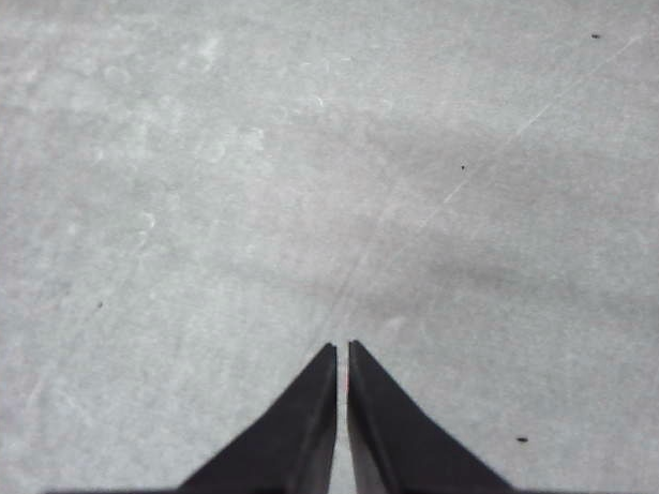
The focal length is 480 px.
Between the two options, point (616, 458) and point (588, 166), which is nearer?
point (616, 458)

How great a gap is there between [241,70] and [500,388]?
0.844 feet

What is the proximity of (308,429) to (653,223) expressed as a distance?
0.259 metres

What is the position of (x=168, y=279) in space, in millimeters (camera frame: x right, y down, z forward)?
(-96, 19, 295)

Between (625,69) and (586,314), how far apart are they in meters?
0.155

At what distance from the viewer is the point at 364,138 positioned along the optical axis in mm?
303

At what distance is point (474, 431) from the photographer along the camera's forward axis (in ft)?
0.806

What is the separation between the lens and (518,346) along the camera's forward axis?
25.4 cm

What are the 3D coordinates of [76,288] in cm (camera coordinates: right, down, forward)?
(-15.4, 2.5, 30.1)

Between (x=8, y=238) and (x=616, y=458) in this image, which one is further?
(x=8, y=238)

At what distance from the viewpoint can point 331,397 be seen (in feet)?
0.326

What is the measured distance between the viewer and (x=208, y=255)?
0.968ft

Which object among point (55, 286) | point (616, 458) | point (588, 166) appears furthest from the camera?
point (55, 286)

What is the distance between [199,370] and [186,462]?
0.155ft

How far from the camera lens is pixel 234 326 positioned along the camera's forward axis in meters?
0.280

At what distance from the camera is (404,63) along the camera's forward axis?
0.315 m

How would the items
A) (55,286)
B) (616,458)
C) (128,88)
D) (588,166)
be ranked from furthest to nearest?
(128,88) → (55,286) → (588,166) → (616,458)

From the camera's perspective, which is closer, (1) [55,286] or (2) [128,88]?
(1) [55,286]

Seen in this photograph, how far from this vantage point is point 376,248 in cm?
28.1

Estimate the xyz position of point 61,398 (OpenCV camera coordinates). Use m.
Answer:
(-0.152, 0.086, 0.282)

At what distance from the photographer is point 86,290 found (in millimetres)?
300

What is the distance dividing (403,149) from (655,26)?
0.578ft

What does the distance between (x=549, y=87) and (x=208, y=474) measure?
0.301 metres
